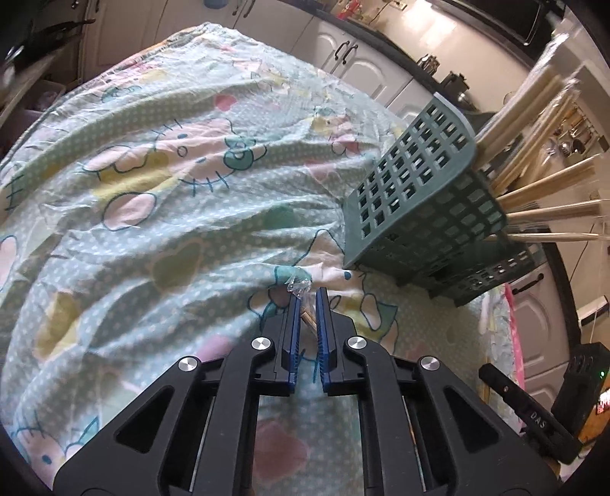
### Say how far point <171, 248> is from point <441, 280>. Give it in m.
Around 0.210 m.

### Give the depth of point <356, 247> relative to the camera. Give it in m.
The depth is 0.160 m.

### whats closer to the camera point <237, 129> or point <204, 183>
Point <204, 183>, by the look of it.

### farther from camera: point <171, 248> than point <338, 159>?
no

### From the camera, how far is point <441, 280> (m)?
Estimated at 0.186 m.

